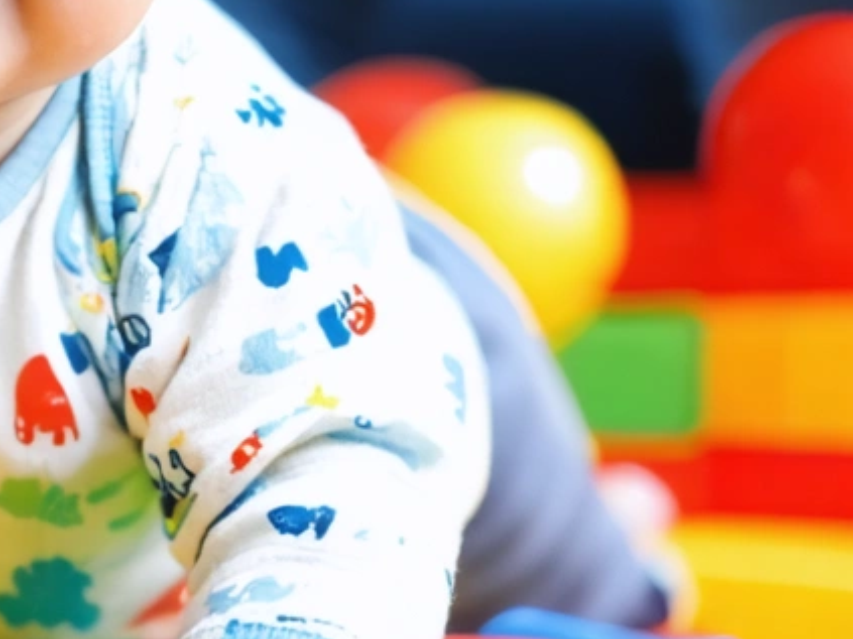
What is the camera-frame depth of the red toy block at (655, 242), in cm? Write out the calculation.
Opposite edges: (660, 174), (660, 295)
Real span across the view ≈ 3.0 cm
Apparent span = 295 − 174 = 121 px
Focal length ≈ 5090 px
Distance from the camera = focal length × real span / apparent span = 5090 × 3.0 / 121 = 126.2 cm
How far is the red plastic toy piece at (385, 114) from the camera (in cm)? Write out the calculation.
Opposite edges: (367, 150), (472, 73)
Real span across the view ≈ 3.4 cm
Apparent span = √((472 − 367)² + (150 − 73)²) = 130 px
Distance from the camera = focal length × real span / apparent span = 5090 × 3.4 / 130 = 133.1 cm
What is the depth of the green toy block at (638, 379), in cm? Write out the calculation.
Opposite edges: (557, 356), (702, 356)
Real span across the view ≈ 3.6 cm
Apparent span = 702 − 557 = 145 px
Distance from the camera = focal length × real span / apparent span = 5090 × 3.6 / 145 = 126.4 cm
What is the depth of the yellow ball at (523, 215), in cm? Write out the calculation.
Opposite edges: (428, 106), (606, 297)
Real span across the view ≈ 6.3 cm
Apparent span = √((606 − 428)² + (297 − 106)²) = 261 px
Distance from the camera = focal length × real span / apparent span = 5090 × 6.3 / 261 = 122.9 cm
